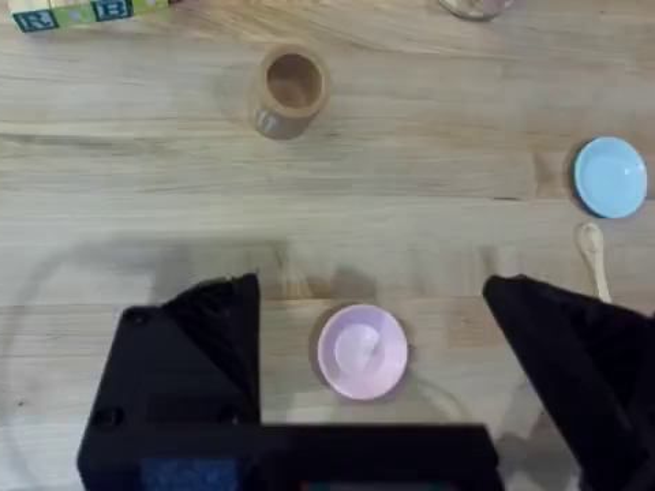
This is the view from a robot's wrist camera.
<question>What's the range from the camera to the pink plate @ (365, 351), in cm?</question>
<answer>42.8 cm.</answer>
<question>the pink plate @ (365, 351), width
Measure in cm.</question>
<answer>8.2 cm.</answer>
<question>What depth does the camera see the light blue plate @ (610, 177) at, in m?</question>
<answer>0.483 m.</answer>
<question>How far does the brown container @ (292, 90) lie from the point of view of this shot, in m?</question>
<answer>0.423 m.</answer>
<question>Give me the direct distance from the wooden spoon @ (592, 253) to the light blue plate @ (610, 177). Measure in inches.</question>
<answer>3.0 in.</answer>
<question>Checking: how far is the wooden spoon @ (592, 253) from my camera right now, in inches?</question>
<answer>18.8 in.</answer>
